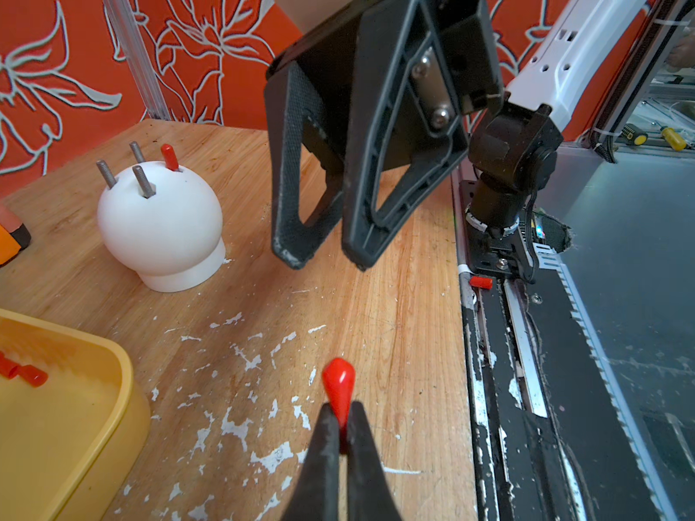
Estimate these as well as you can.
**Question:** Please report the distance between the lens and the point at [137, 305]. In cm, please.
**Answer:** 32.2

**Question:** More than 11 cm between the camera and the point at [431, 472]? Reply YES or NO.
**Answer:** YES

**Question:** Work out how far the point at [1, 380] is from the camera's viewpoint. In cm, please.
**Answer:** 26.1

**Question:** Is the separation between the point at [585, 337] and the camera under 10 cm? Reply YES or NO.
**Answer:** NO

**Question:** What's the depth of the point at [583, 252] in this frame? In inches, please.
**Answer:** 15.5

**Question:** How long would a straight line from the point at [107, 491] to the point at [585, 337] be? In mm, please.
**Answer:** 422

